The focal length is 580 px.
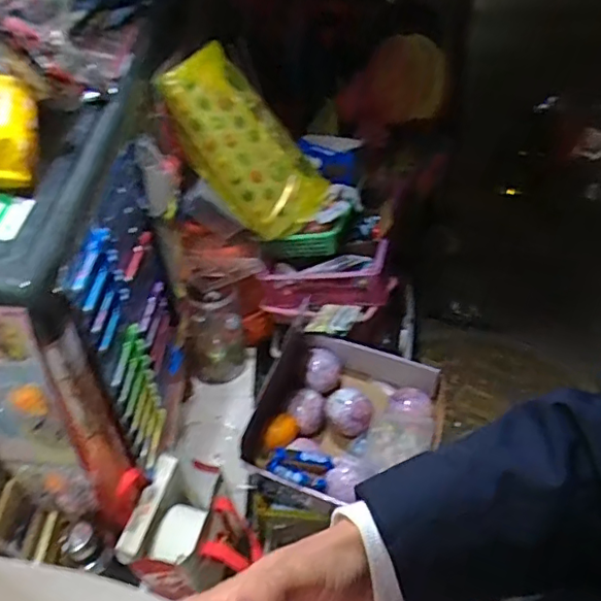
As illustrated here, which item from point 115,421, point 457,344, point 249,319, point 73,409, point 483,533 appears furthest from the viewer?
point 457,344

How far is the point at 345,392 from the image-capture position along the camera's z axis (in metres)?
1.159

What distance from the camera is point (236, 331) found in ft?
4.490

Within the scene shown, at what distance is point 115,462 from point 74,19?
77.4cm

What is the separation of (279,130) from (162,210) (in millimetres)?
382

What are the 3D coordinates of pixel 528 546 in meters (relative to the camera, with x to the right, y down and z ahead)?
(0.130, 0.141, 0.333)

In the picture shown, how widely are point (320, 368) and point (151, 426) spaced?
0.375 meters

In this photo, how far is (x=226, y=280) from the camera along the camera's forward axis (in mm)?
1345

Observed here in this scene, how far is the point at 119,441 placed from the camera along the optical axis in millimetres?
920

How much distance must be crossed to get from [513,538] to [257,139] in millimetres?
1065

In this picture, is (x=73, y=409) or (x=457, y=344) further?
(x=457, y=344)

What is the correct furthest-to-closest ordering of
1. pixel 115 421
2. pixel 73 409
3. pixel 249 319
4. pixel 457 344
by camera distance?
pixel 457 344, pixel 249 319, pixel 115 421, pixel 73 409

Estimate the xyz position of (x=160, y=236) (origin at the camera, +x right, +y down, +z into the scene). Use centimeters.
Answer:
(-25.7, -11.7, 106.6)

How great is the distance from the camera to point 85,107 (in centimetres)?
91.9

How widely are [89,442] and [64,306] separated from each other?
249 millimetres

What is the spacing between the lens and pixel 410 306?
153.1cm

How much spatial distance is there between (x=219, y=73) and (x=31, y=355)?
30.08 inches

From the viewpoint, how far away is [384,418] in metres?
1.132

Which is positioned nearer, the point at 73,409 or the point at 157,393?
the point at 73,409

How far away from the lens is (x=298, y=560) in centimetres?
29.0

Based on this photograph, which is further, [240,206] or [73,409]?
[240,206]

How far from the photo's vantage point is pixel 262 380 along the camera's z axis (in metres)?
1.549

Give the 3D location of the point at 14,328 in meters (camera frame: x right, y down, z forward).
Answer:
(-0.335, 0.033, 0.673)
